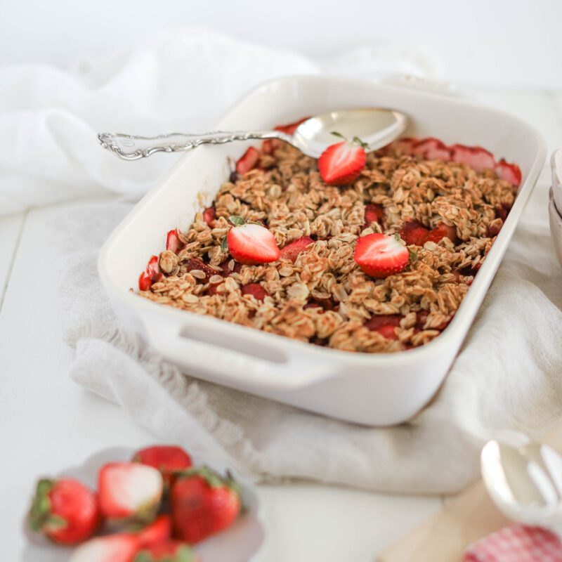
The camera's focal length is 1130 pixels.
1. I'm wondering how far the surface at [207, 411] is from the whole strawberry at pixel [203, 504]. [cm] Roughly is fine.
In the real scene, the whole strawberry at pixel [203, 504] and the surface at [207, 411] are separated by 9 centimetres, point to point.
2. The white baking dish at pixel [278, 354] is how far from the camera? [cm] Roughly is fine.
In this image, the depth of the white baking dish at pixel [278, 354] is roughly 63 centimetres.
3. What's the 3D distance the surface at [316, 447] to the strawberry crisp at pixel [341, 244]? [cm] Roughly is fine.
distance from the surface at [316, 447] to the strawberry crisp at pixel [341, 244] is roughly 16 centimetres
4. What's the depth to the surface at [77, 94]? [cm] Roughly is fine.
The camera sees the surface at [77, 94] at a depth of 93 centimetres.
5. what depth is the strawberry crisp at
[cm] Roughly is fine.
In camera coordinates, the strawberry crisp has a depth of 76 centimetres.
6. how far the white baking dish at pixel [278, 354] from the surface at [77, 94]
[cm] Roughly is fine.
As the crow flies, the white baking dish at pixel [278, 354] to the surface at [77, 94] is 39 centimetres.
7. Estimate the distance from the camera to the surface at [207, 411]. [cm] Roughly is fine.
In this image, the depth of the surface at [207, 411] is roughly 67 centimetres.
